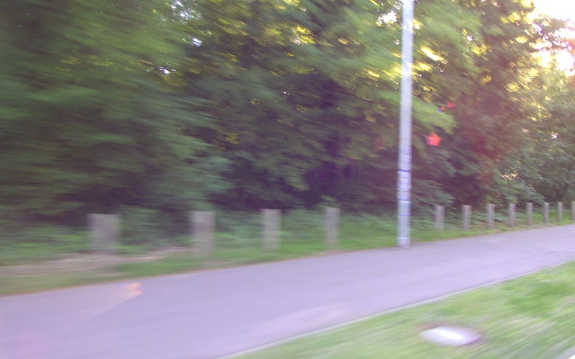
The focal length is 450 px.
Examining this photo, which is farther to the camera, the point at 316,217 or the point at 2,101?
the point at 316,217

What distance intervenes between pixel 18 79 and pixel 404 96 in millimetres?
7998

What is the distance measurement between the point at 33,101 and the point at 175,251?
340 cm

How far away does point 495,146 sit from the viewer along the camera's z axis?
17.5 meters

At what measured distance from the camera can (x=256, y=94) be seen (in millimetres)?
11616

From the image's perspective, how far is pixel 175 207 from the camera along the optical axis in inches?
412

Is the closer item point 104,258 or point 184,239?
point 104,258

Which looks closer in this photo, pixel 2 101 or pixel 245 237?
pixel 2 101

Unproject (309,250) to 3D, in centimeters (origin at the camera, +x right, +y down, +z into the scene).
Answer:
(45, 139, 903)

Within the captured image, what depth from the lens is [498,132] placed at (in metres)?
16.1

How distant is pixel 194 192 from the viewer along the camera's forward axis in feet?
35.1

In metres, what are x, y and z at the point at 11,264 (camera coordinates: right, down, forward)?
(-4.28, 1.27, 6.89)

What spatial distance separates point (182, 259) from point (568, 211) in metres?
22.4

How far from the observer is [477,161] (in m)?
16.1

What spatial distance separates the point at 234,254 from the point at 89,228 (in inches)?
119

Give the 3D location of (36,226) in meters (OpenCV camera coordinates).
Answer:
(-4.63, 0.85, 8.18)

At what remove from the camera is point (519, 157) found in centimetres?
1865

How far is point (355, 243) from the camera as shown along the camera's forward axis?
1006cm

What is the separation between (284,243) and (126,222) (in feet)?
10.6

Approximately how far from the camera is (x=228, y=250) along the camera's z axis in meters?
8.42

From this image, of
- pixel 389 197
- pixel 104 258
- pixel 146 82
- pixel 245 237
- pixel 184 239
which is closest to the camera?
pixel 104 258

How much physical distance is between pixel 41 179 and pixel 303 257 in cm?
495

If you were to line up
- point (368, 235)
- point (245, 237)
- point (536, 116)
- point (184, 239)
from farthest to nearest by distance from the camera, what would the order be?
1. point (536, 116)
2. point (368, 235)
3. point (245, 237)
4. point (184, 239)
